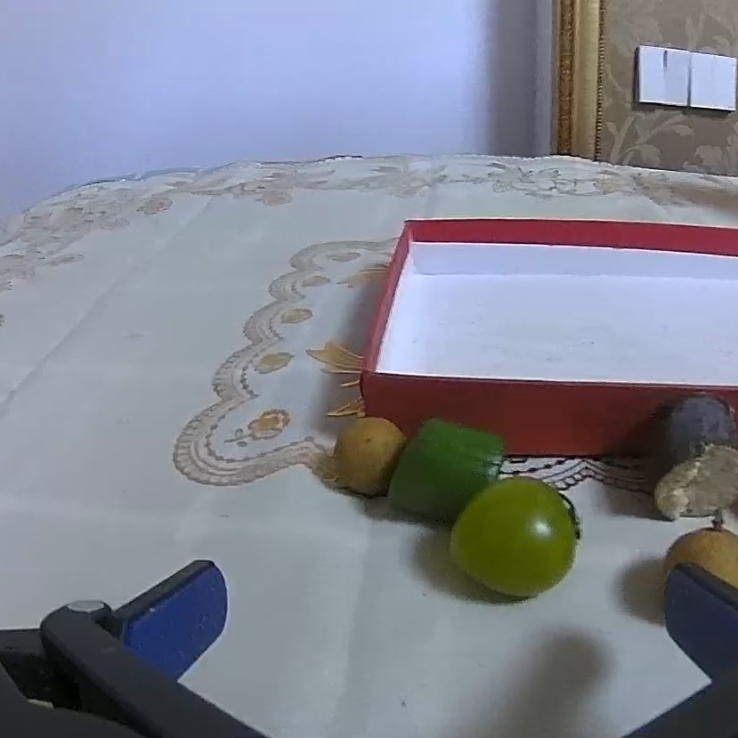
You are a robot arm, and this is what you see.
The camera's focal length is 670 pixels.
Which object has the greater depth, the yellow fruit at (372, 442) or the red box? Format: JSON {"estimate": "red box"}
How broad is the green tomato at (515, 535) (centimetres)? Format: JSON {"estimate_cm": 3.4}
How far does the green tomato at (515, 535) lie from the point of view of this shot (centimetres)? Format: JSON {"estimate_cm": 17.7}
